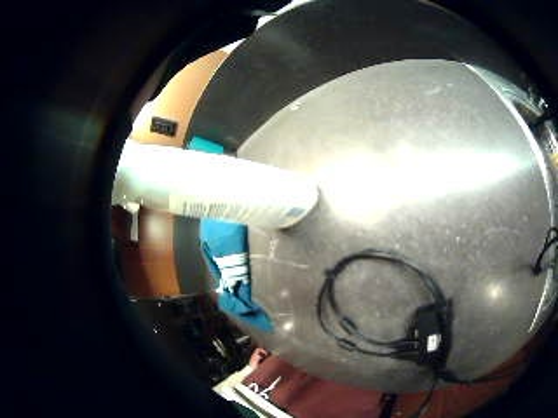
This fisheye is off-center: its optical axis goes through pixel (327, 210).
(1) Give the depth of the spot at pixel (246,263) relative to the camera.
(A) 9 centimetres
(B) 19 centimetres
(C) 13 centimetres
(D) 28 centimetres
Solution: D
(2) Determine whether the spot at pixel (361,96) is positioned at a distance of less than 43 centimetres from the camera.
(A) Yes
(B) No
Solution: A
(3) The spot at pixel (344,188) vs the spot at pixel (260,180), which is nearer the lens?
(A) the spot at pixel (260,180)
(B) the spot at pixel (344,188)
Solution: A
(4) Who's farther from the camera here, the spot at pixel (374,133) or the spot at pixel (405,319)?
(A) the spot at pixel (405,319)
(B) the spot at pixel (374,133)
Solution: B
